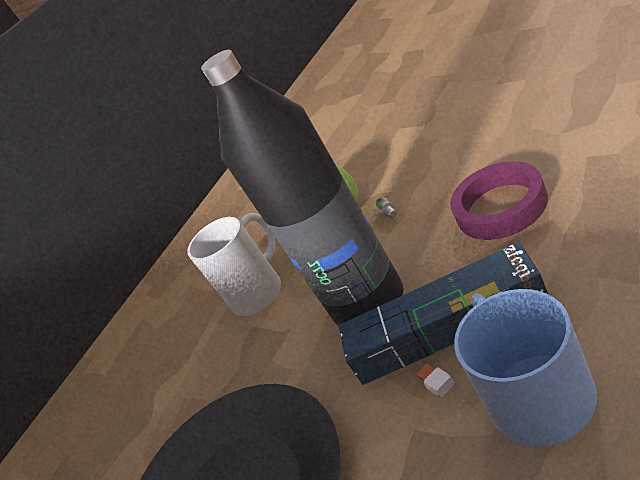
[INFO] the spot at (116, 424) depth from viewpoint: 79 centimeters
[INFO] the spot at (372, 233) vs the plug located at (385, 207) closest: the spot at (372, 233)
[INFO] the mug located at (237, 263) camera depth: 78 centimeters
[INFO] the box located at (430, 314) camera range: 62 centimeters
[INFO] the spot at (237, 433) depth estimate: 68 centimeters
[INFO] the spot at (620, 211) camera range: 66 centimeters
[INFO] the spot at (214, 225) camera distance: 82 centimeters
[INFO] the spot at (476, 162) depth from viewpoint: 83 centimeters
